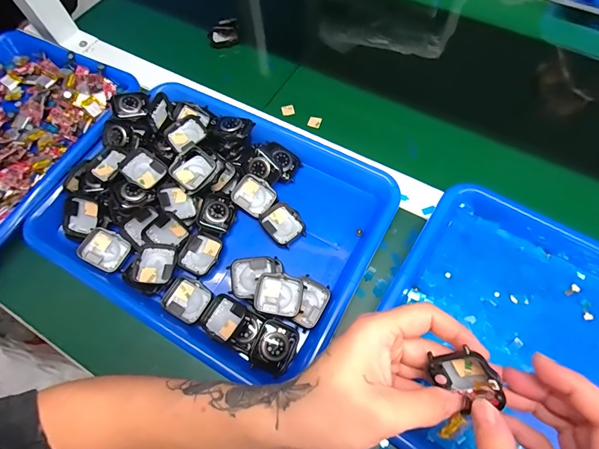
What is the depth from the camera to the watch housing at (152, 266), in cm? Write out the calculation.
Edges: (135, 263), (175, 263)
Physical size parallel to the image plane ≈ 4.0 cm
Size in the image = 175 - 135 = 40 px
Focal length ≈ 340 px
Distance = focal length * physical size / size in the image = 340 * 4.0 / 40 = 34.0 cm
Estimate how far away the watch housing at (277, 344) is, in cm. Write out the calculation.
Edges: (286, 324), (264, 370)
Physical size parallel to the image plane ≈ 4.6 cm
Size in the image = sqrt((286 - 264)^2 + (370 - 324)^2) = 51 px
Distance = focal length * physical size / size in the image = 340 * 4.6 / 51 = 30.7 cm
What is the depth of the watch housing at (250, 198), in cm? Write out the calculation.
Edges: (238, 182), (271, 206)
Physical size parallel to the image plane ≈ 4.4 cm
Size in the image = sqrt((271 - 238)^2 + (206 - 182)^2) = 41 px
Distance = focal length * physical size / size in the image = 340 * 4.4 / 41 = 36.5 cm
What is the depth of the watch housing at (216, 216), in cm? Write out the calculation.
Edges: (223, 195), (209, 230)
Physical size parallel to the image plane ≈ 4.1 cm
Size in the image = sqrt((223 - 209)^2 + (230 - 195)^2) = 38 px
Distance = focal length * physical size / size in the image = 340 * 4.1 / 38 = 36.7 cm
